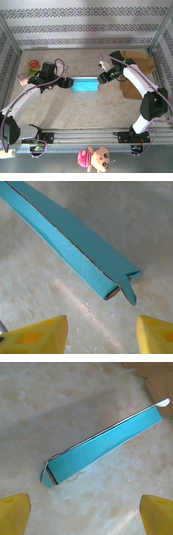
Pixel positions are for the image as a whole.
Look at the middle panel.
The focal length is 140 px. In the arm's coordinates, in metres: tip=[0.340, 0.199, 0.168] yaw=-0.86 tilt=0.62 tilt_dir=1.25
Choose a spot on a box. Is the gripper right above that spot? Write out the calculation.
Box: at (68, 242)
Spot straight below the gripper: (132, 296)
Gap right in the image ≈ -0.036 m
Gap up in the image ≈ 0.061 m
Image right, in the arm's axes = (cos(yaw), sin(yaw)) = (cos(-0.86), sin(-0.86)) = (0.652, -0.758)
Image up, in the arm's axes = (-sin(yaw), cos(yaw)) = (0.758, 0.652)
Move = gap right × image right + gap up × image up = -0.036 × (0.652, -0.758) + 0.061 × (0.758, 0.652) = (0.023, 0.067) m
Target = tip + move = (0.340, 0.199) + (0.023, 0.067) = (0.363, 0.266) m
Length of the move = √(0.023² + 0.067²) = 0.071 m
Lined up (within 0.02 m)? 0.071 ≥ 0.02, so no
